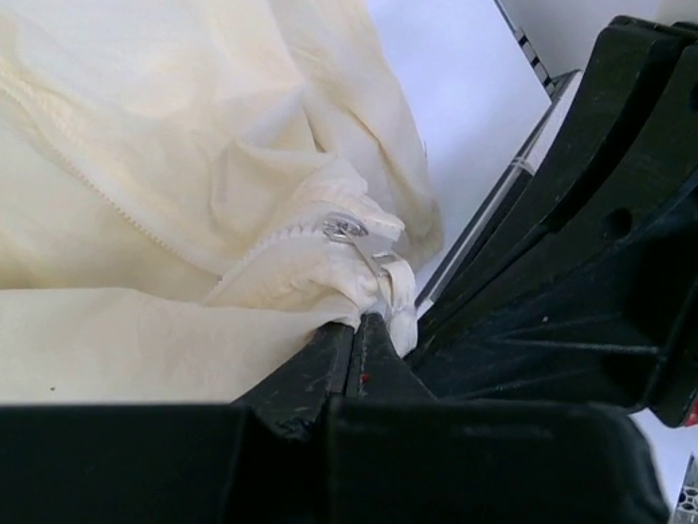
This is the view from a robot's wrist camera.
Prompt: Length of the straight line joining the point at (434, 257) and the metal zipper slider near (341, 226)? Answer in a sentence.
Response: They're about 31.8 centimeters apart.

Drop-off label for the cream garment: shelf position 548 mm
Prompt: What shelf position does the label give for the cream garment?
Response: The label gives a shelf position of 548 mm.

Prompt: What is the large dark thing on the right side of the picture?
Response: A black gripper finger

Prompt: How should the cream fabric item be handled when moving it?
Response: Grip it gently and lift it slowly so the thin cloth doesn't snag or tear.

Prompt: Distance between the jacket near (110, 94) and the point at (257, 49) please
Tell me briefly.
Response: Around 10.1 centimeters, point to point.

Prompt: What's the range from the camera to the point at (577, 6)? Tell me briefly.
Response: Estimated at 58.8 centimeters.

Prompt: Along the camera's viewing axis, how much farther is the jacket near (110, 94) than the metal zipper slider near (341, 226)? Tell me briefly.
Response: 14.0 centimeters.

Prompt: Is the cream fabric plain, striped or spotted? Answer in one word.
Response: Plain

